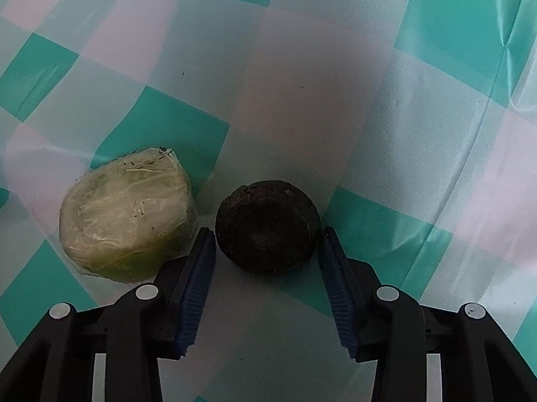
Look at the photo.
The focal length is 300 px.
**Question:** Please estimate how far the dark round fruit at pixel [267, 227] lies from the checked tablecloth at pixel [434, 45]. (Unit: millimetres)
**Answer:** 93 millimetres

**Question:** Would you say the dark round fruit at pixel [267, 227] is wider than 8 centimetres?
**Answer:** nope

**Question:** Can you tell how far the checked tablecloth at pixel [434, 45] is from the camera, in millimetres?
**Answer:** 93 millimetres

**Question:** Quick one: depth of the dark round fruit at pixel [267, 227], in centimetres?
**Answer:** 10.7 centimetres

